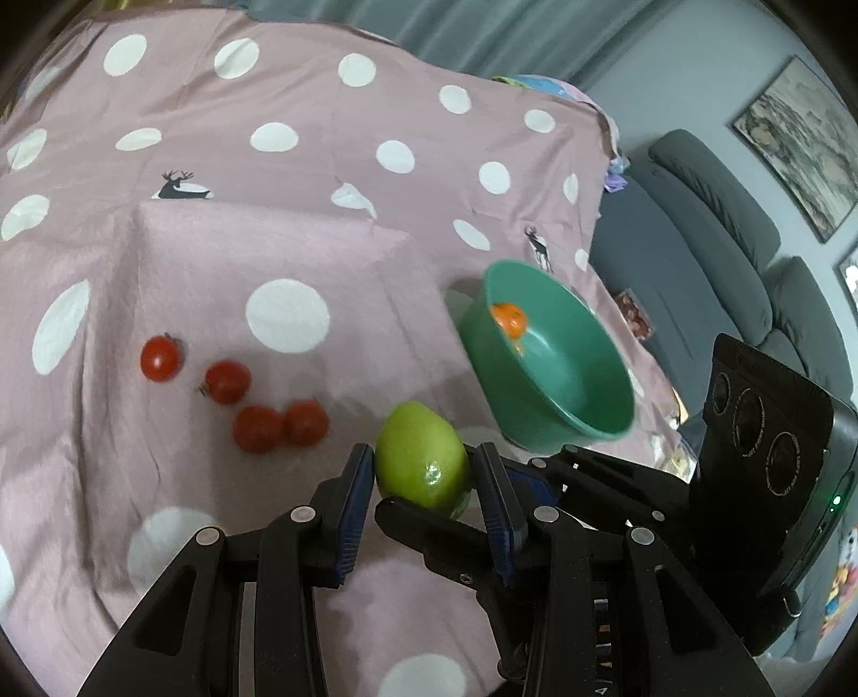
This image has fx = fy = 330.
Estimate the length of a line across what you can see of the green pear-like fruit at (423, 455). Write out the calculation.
Physical span ≈ 3.5 cm
Edges: (377, 441), (469, 470)
Apparent span = √((469 - 377)² + (470 - 441)²) = 96 px
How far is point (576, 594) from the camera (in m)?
0.049
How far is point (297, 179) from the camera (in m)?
0.330
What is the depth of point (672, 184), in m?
0.712
